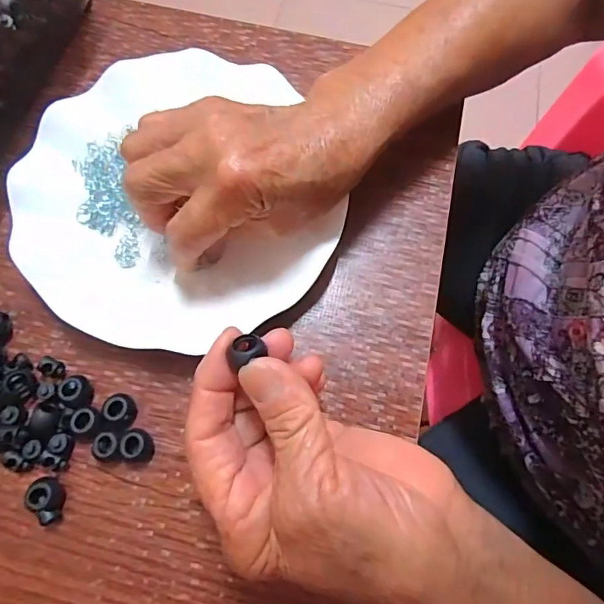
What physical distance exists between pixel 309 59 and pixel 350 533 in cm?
29.7

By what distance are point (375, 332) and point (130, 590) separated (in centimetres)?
90.8

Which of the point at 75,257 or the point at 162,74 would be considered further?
the point at 162,74

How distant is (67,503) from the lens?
0.236 m

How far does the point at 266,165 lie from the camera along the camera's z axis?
0.199 meters

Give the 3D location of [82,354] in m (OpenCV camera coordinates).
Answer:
(-0.120, 0.027, 0.260)

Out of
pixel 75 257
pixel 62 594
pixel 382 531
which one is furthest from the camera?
pixel 75 257

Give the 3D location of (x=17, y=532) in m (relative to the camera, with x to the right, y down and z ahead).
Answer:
(-0.134, 0.108, 0.233)

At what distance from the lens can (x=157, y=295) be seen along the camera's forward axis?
0.848ft

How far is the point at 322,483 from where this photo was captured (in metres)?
0.165

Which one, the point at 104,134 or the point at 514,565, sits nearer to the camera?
the point at 514,565

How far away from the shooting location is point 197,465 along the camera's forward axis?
0.594ft

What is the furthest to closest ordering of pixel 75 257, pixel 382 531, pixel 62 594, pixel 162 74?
1. pixel 162 74
2. pixel 75 257
3. pixel 62 594
4. pixel 382 531

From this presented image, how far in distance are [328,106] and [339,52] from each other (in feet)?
0.423

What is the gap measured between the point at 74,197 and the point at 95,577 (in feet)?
0.644

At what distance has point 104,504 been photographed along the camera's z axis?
0.778ft

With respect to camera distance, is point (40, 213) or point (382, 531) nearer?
point (382, 531)

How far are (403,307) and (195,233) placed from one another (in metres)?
0.886

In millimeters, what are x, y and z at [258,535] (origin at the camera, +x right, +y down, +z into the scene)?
(-15, 81, 172)

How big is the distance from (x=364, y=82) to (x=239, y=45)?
14.4 cm

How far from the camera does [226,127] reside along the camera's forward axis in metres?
0.203

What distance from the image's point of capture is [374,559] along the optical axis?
15.7 centimetres

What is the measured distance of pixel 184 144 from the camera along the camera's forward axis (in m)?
0.207
